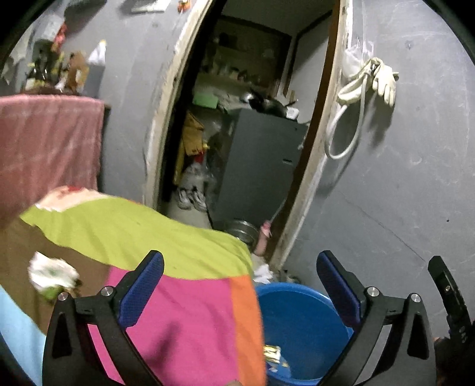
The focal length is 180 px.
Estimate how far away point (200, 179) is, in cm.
160.4
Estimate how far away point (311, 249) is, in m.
0.902
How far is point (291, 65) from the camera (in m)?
1.490
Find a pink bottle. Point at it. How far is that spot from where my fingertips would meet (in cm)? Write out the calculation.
Where the fingertips would meet: pixel (238, 247), depth ≈ 13.1 cm
Pink bottle: pixel (264, 235), depth ≈ 109.0 cm
Ahead = object depth - fingertip depth = 109.0 - 13.1 = 95.9 cm
Right of the fingertips ≈ 15.9 cm
Down from the fingertips ≈ 17.8 cm
Total distance = √(ahead² + right² + down²) = √(95.9² + 15.9² + 17.8²) = 98.8 cm
